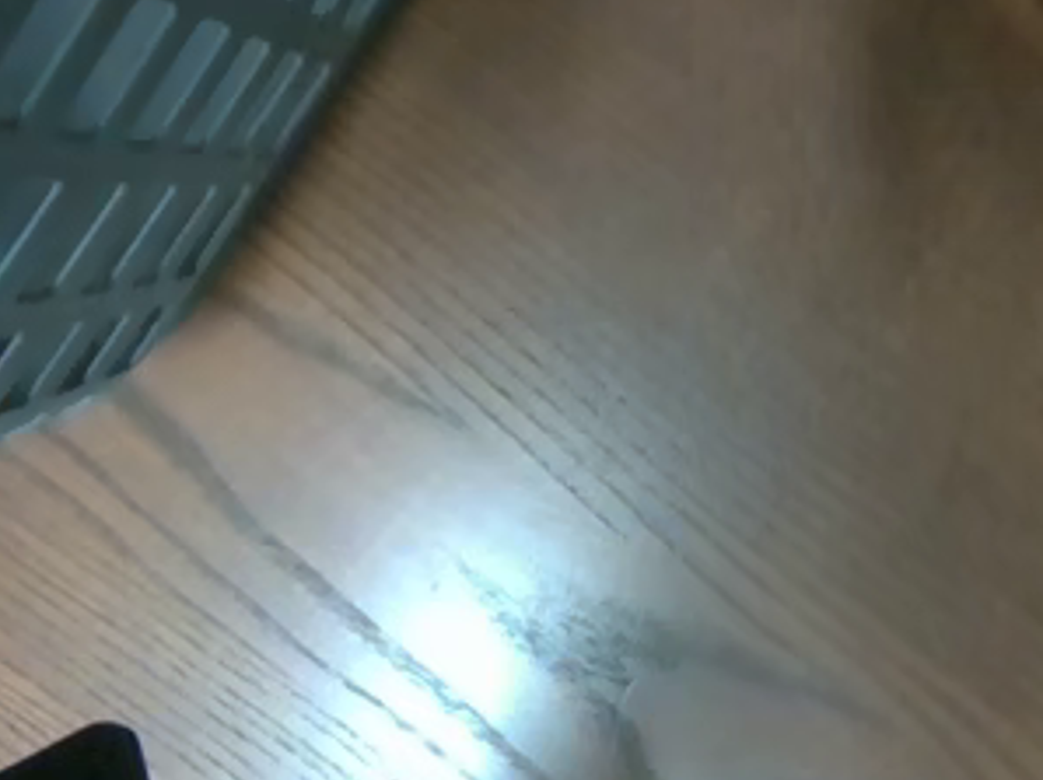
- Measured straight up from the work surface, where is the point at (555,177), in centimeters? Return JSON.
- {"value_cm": 0.0}
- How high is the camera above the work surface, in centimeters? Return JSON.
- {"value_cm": 32.6}
